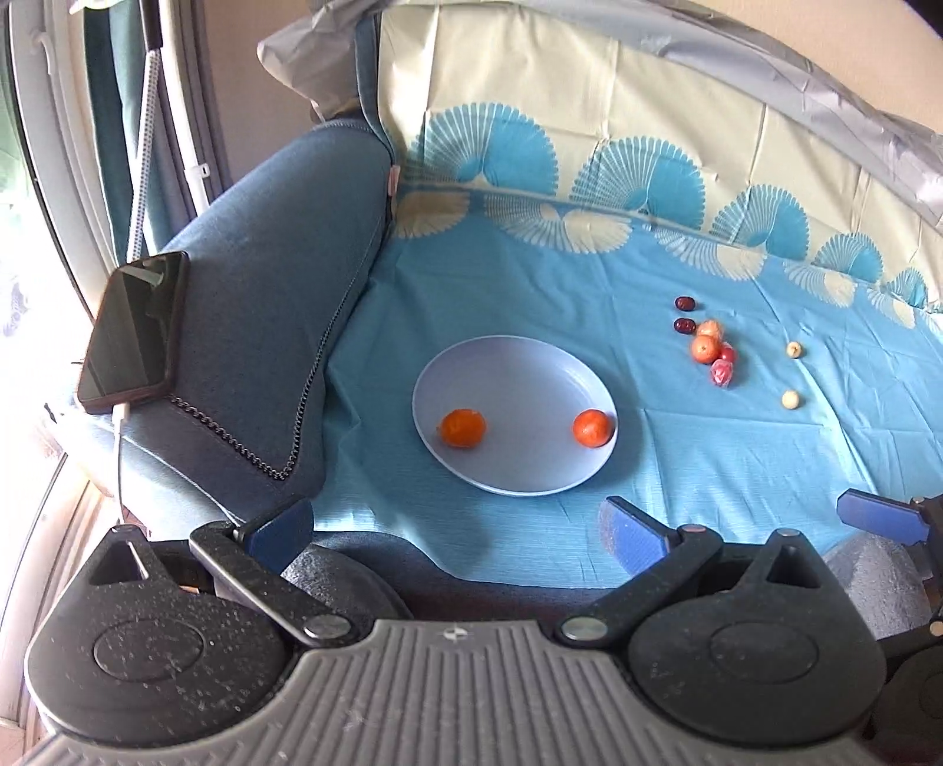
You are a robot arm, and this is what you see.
<question>how far the orange @ (x=463, y=429) from the phone @ (x=129, y=363)
No need to be exact.</question>
<answer>274mm or so.</answer>
<question>Distance between the plate @ (x=528, y=386) and the blue cloth @ (x=744, y=466) please
No need to be exact.</question>
<answer>I get 256mm.</answer>
<question>Does the orange @ (x=463, y=429) measure wider than 98mm across?</question>
<answer>No</answer>
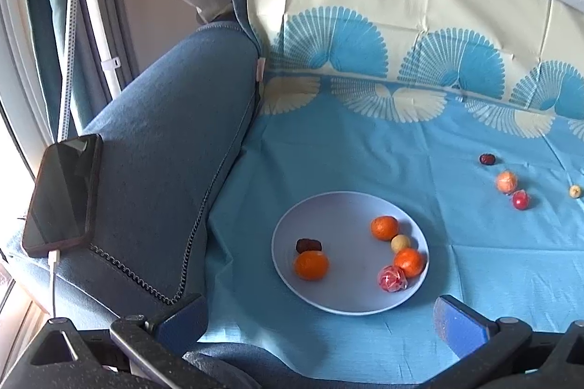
<question>how far the red fruit @ (x=520, y=200) from the pale blue plate @ (x=337, y=219)
No need to be exact.</question>
<answer>309mm or so.</answer>
<question>Does the pale blue plate measure wider than 450mm across?</question>
<answer>No</answer>
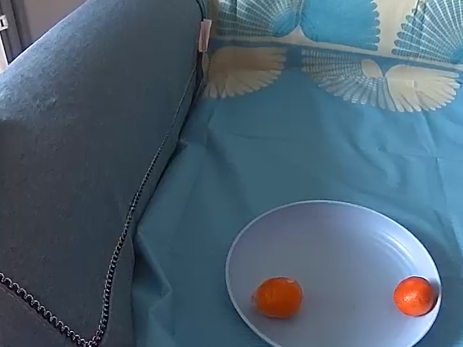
<question>how far the plate @ (x=348, y=254) from the orange @ (x=280, y=296)
No need to be exact.</question>
<answer>101mm or so.</answer>
